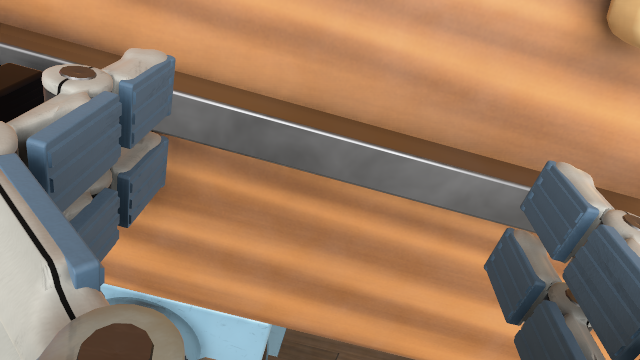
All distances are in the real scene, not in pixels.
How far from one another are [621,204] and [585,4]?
142 mm

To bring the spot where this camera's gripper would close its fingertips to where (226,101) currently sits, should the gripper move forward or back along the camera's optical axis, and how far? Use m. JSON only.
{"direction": "forward", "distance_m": 0.140}

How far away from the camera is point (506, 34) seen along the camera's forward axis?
28.2 cm

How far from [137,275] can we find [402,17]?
0.331 metres

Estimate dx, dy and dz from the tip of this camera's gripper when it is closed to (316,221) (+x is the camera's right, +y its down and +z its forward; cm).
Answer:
(-1.2, 3.8, 22.1)

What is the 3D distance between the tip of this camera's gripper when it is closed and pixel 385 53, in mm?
171

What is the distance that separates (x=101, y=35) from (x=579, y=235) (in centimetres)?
31.1

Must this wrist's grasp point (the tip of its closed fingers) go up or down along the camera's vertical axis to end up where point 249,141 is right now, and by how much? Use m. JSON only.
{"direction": "up", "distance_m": 0.023}

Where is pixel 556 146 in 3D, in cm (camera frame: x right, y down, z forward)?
(17.1, -2.4, 31.8)

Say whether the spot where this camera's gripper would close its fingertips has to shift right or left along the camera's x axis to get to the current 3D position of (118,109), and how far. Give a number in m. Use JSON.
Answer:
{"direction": "left", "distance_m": 0.056}

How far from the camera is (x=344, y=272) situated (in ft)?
1.299

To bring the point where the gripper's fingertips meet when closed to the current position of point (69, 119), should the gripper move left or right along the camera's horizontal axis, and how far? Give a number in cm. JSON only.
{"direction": "left", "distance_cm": 6.0}

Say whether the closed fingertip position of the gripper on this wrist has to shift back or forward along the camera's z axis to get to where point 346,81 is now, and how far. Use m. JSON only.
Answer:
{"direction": "forward", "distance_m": 0.157}

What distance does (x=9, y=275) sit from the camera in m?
0.061

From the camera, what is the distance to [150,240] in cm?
39.6

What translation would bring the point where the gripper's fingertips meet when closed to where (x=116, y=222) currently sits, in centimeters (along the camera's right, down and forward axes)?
(-6.5, 1.5, -2.8)

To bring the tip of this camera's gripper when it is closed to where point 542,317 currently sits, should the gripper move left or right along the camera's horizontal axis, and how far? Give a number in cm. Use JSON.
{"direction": "right", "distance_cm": 5.4}

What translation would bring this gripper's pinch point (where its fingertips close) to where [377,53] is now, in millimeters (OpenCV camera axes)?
(30, -82, 146)

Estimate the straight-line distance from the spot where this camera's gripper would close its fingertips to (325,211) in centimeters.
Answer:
21.7

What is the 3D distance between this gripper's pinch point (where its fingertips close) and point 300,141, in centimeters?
14.9
